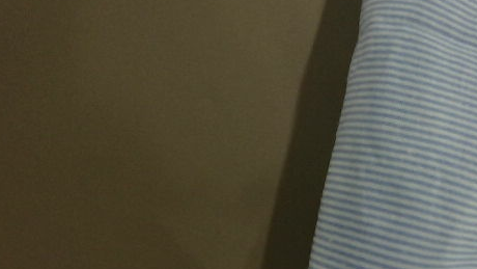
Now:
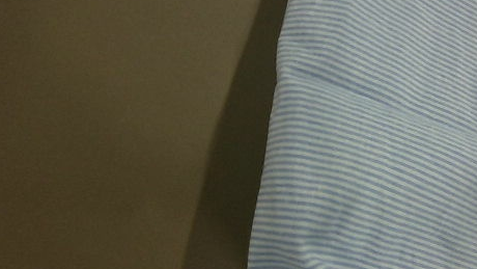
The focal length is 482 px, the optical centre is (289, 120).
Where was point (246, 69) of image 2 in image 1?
[326, 19]
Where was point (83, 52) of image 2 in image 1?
[153, 0]
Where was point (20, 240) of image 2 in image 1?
[89, 201]
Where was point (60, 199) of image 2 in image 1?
[131, 158]
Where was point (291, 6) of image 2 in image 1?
out of view
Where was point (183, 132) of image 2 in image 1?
[259, 88]
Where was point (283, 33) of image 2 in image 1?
out of view
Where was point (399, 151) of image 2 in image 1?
out of view
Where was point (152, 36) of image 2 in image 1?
out of view
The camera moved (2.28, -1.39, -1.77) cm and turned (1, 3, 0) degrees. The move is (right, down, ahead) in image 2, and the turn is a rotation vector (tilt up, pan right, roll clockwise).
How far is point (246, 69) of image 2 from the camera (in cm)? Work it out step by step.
In image 1: (326, 19)
Lens distortion: small
With the camera's turn undone = (326, 19) rotated by (-1, -3, 0) degrees = (301, 28)
Parallax in x = 301 − 246 = 55 px
Pixels from centre = 301 − 289 = 12 px
Depth = (focal length × move right − pixels from centre × move ahead) ÷ parallax = (482 × 2.28 − 12 × (-1.77)) ÷ 55 = (1098.96 − (-21.24)) ÷ 55 = 1120.2 ÷ 55 = 20.4 cm
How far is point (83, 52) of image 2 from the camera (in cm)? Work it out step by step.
In image 1: (153, 0)
Lens distortion: small
With the camera's turn undone = (153, 0) rotated by (-1, -3, 0) degrees = (126, 7)
Parallax in y = 7 − 52 = -45 px
Pixels from centre = 7 − 120 = -113 px
Depth = (focal length × move down − pixels from centre × move ahead) ÷ parallax = (482 × (-1.39) − (-113) × (-1.77)) ÷ (-45) = (-669.98 − 200.01) ÷ (-45) = -869.99 ÷ (-45) = 19.3 cm
